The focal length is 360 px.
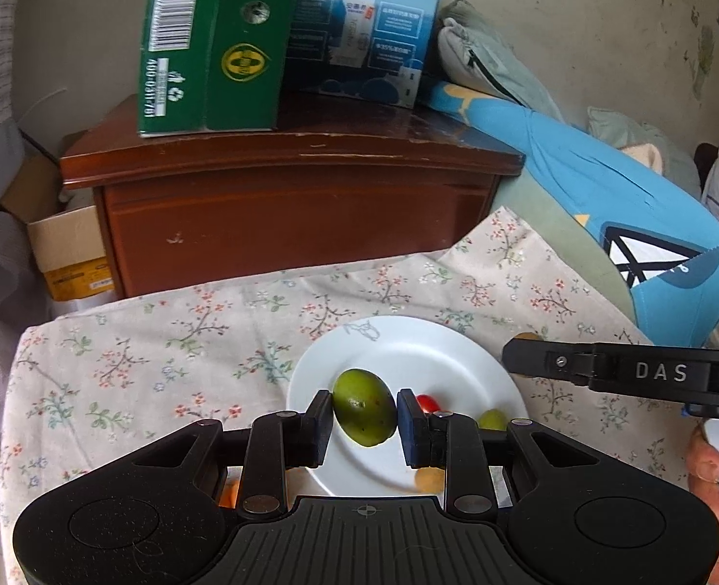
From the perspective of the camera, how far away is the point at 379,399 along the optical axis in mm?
138

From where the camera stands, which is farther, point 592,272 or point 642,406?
point 592,272

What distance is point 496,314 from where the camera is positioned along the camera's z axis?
1.346 ft

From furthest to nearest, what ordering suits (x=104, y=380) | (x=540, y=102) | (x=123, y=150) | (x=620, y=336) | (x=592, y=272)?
1. (x=540, y=102)
2. (x=592, y=272)
3. (x=620, y=336)
4. (x=104, y=380)
5. (x=123, y=150)

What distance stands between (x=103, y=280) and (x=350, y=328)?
36.9 cm

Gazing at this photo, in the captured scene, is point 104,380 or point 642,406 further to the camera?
point 642,406

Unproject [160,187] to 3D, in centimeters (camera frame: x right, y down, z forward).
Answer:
(-16.8, -9.0, 26.5)

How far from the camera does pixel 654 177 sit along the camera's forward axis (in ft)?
0.855

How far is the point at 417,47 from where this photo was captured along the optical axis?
1.458 feet

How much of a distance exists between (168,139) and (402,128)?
235 mm

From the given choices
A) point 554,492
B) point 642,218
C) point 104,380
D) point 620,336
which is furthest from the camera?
point 620,336

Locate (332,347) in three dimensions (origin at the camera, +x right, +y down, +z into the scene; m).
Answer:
(-0.024, 0.048, 0.312)

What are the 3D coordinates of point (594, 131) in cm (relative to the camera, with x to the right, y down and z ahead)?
(66.0, -46.8, 79.4)

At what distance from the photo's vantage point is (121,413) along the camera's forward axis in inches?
9.12

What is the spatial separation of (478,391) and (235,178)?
0.945 ft

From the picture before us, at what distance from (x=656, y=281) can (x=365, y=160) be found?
30.8 centimetres

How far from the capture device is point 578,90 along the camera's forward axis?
816mm

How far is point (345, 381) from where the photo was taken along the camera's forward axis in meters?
0.144

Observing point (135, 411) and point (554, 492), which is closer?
point (554, 492)

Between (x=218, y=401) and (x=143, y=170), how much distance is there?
193 mm

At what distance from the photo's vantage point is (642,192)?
10.63 inches

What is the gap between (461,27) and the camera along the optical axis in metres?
0.376

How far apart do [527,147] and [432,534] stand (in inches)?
18.02
